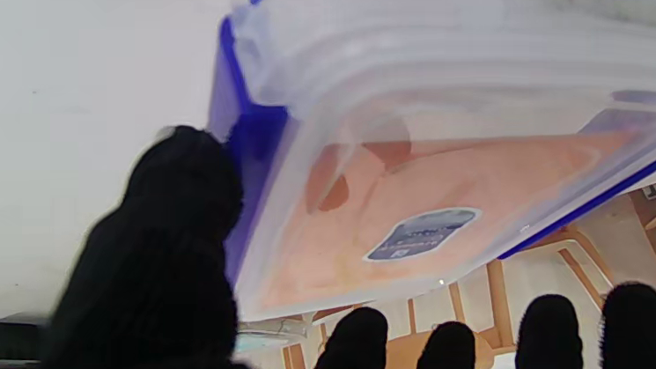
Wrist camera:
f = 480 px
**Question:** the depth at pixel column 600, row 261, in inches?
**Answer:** 21.4 in

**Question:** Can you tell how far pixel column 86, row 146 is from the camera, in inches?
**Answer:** 8.5 in

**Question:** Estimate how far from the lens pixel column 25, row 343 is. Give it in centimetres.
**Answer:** 40.4 cm

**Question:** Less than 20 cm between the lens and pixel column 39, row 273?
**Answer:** Nope

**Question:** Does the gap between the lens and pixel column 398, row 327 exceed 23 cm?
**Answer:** Yep

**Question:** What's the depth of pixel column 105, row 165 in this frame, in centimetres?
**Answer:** 22.9 cm

